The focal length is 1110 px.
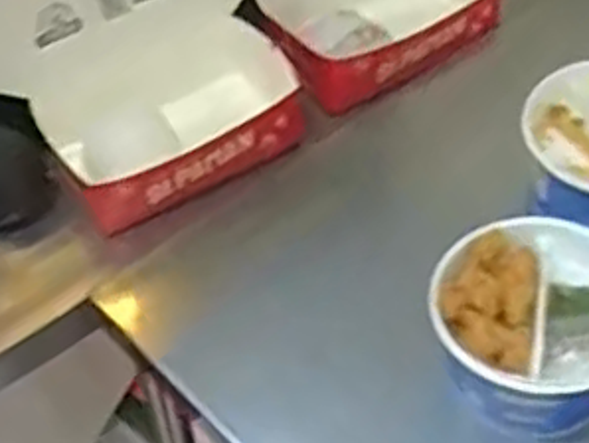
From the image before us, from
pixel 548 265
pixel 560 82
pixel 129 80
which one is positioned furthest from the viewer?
pixel 129 80

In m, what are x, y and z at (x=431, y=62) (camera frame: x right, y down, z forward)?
(0.111, -0.128, 0.891)

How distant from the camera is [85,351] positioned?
1282 millimetres

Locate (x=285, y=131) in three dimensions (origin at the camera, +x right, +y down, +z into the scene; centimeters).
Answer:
(-0.6, -6.8, 83.9)

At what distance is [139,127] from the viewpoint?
89.8 centimetres

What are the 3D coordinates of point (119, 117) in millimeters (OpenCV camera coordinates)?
(-137, -82, 885)

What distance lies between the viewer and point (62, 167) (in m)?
0.85

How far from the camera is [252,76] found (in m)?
0.92

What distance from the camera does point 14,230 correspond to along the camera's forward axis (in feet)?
2.75

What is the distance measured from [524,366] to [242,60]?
1.306 feet

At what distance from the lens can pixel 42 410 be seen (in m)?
1.26

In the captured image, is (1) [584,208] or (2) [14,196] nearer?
(1) [584,208]

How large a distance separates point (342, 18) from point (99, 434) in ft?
2.05

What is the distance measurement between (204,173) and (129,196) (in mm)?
59

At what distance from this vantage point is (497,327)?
0.63m

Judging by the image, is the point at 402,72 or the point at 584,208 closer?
the point at 584,208

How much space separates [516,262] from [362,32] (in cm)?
28.6

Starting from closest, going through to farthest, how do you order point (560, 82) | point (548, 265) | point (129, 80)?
point (548, 265)
point (560, 82)
point (129, 80)

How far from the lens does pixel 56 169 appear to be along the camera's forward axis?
33.54 inches

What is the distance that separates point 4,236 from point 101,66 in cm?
14.6

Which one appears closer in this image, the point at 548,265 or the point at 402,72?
the point at 548,265

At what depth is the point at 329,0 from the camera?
0.95m

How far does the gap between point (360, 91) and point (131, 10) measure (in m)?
0.18
